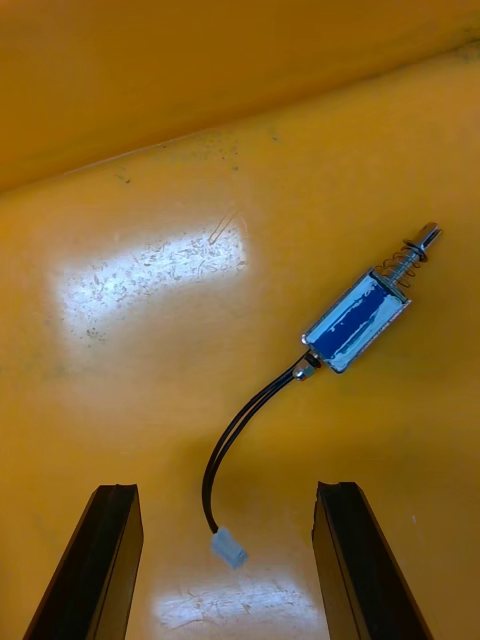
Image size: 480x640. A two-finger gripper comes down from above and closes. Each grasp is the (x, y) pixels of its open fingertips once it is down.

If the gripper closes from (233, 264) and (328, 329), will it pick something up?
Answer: No

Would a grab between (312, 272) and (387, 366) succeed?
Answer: Yes

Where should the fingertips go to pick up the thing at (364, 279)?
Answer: [[314, 268], [404, 354]]

